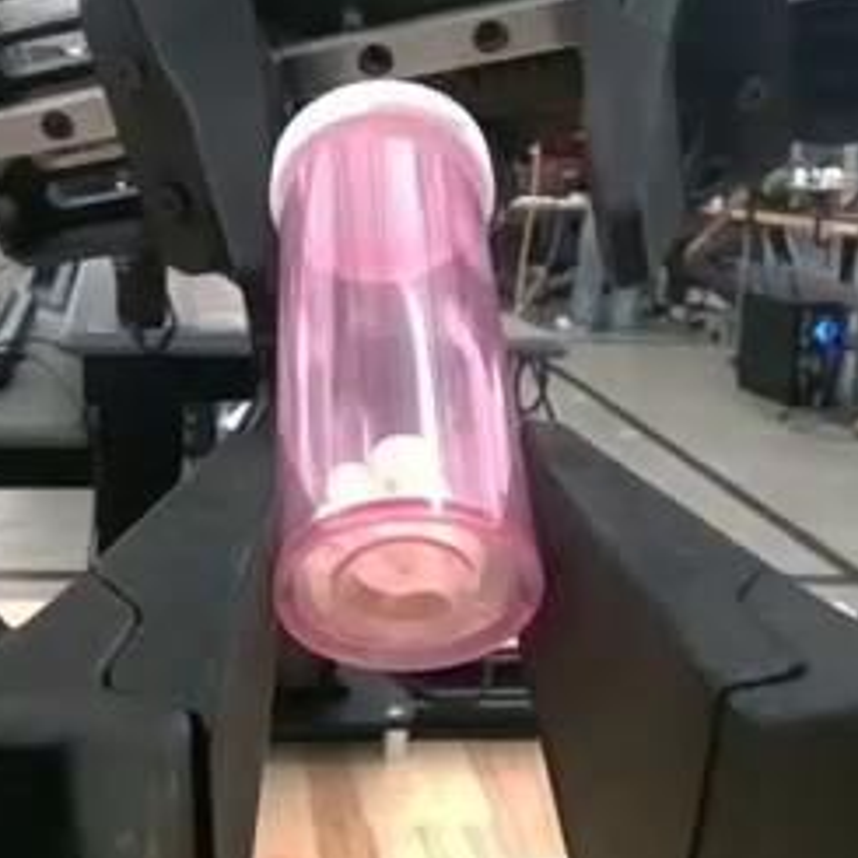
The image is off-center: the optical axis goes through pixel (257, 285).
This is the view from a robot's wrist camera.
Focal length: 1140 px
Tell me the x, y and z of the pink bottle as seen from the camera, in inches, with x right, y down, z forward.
0.4, 1.0, 3.7
